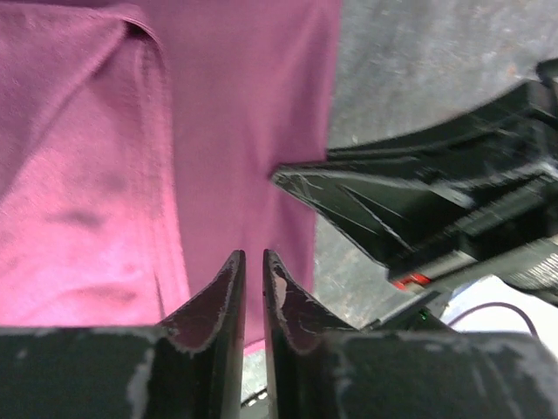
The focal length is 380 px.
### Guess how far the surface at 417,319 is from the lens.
Approx. 48.7 cm

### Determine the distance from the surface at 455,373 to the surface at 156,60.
Approx. 14.5 cm

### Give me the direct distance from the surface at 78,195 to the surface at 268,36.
Approx. 10.8 cm

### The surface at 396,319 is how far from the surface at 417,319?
Approx. 3.5 cm

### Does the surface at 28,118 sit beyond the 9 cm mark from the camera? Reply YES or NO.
YES

